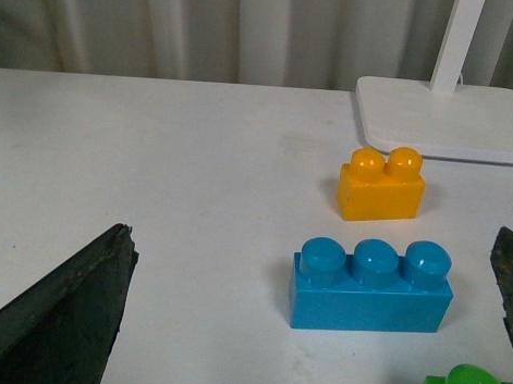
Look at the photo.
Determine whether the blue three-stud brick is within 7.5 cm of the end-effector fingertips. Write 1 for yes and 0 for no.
0
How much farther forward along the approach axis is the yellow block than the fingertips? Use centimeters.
21.5 cm along the approach axis.
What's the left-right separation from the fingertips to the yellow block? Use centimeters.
Maybe 8.0 cm right.
